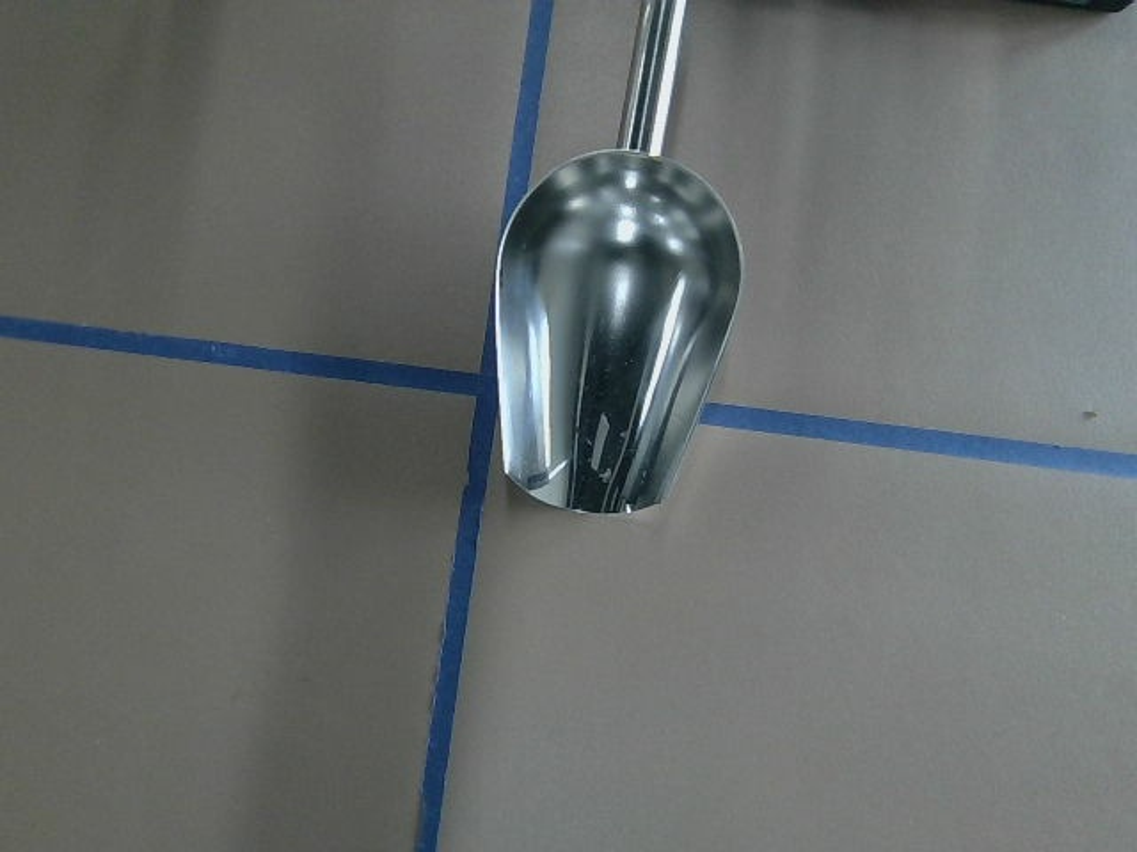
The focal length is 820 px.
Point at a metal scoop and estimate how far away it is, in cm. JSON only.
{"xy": [615, 338], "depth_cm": 33.4}
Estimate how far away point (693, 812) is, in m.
0.35
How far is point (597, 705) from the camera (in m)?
0.35
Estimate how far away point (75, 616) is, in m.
0.37
